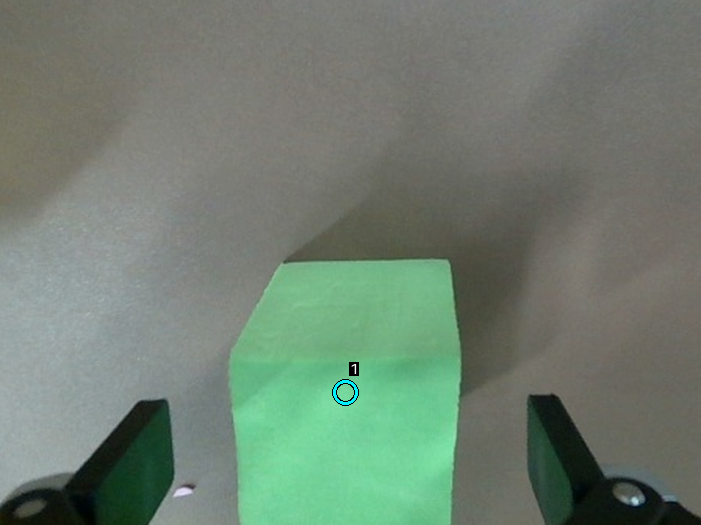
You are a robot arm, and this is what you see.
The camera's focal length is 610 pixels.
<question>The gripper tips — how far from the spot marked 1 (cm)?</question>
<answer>~2.0 cm.</answer>
